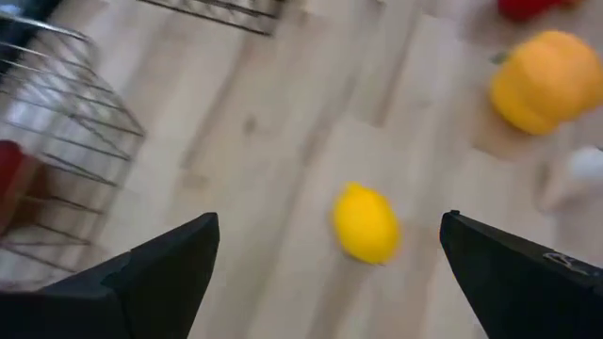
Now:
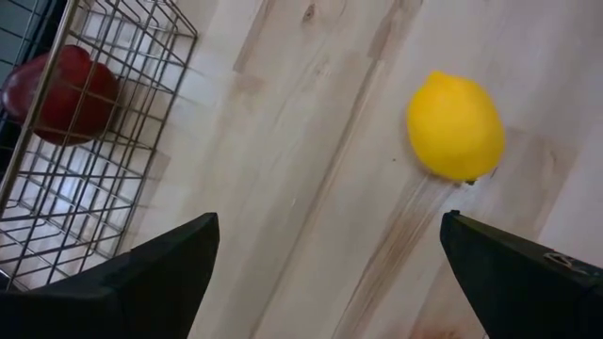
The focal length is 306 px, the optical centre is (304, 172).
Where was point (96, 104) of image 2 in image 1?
[27, 198]
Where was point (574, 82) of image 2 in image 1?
[436, 187]
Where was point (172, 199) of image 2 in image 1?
hidden
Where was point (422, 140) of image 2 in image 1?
[345, 234]
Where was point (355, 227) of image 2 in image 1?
[295, 305]
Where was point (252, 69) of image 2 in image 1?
[199, 167]
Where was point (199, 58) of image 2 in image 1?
[145, 154]
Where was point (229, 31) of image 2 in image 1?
[176, 132]
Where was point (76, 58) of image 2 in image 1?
[12, 154]
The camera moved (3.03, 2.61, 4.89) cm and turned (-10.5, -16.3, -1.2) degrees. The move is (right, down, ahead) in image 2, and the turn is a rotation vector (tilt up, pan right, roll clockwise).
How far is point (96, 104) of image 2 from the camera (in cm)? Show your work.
In image 1: (27, 198)
Lens distortion: small
Corrected for the turn = (27, 198) rotated by (10.5, 16.3, 1.2) degrees = (155, 138)
Disparity in x = 155 - 96 = 59 px
Pixels from centre = 155 - 304 = -149 px
Depth = (focal length * move right - pixels from centre * move ahead) / disparity = (306 * 3.03 - (-149) * 4.89) / 59 = (927.18 - (-728.61)) / 59 = 1655.79 / 59 = 28.1 cm
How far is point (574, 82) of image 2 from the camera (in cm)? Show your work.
In image 1: (436, 187)
Lens distortion: small
Corrected for the turn = (436, 187) rotated by (10.5, 16.3, 1.2) degrees = (559, 132)
Disparity in y = 132 - 82 = 50 px
Pixels from centre = 132 - 172 = -40 px
Depth = (focal length * move down - pixels from centre * move ahead) / disparity = (306 * 2.61 - (-40) * 4.89) / 50 = (798.66 - (-195.6)) / 50 = 994.26 / 50 = 19.9 cm
